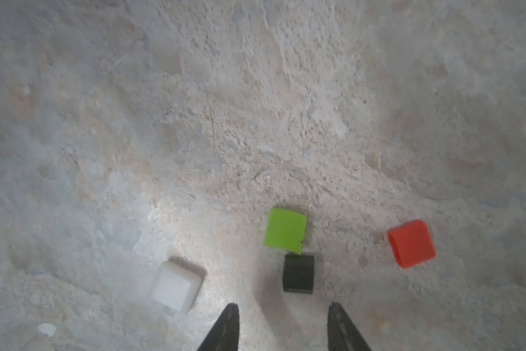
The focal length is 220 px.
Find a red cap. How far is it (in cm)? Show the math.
Location: (411, 243)
Edge pixels: (392, 250), (430, 237)
Size in pixels = √((430 - 392)² + (250 - 237)²) = 40 px
Real size ≈ 1.8 cm
Distance = focal length × real size / size in pixels = 220 × 1.8 / 40 = 9.9 cm
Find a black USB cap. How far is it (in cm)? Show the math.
Location: (298, 272)
Edge pixels: (282, 271), (314, 274)
Size in pixels = √((314 - 282)² + (274 - 271)²) = 32 px
Real size ≈ 1.5 cm
Distance = focal length × real size / size in pixels = 220 × 1.5 / 32 = 10.3 cm
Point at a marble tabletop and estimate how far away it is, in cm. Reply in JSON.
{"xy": [283, 77], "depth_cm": 11.1}
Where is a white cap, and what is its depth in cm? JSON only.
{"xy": [176, 290], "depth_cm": 11.3}
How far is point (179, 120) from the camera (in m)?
0.11
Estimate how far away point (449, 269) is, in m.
0.11
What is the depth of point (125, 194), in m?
0.11
